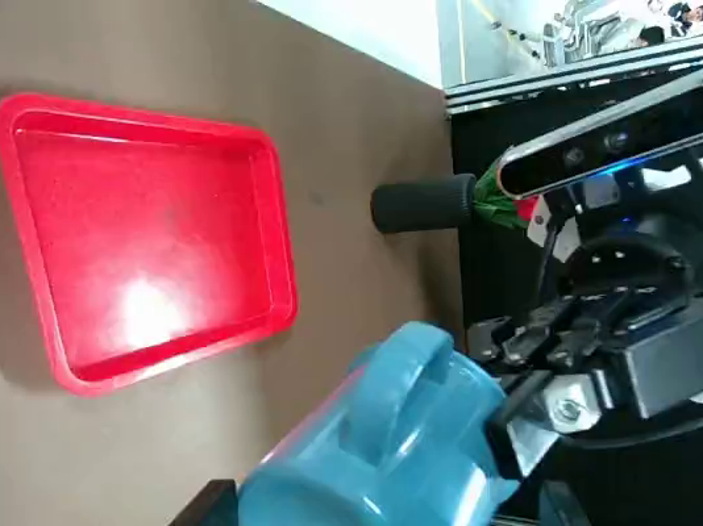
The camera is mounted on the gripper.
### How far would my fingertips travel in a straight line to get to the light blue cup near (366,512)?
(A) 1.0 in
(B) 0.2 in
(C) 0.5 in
(A)

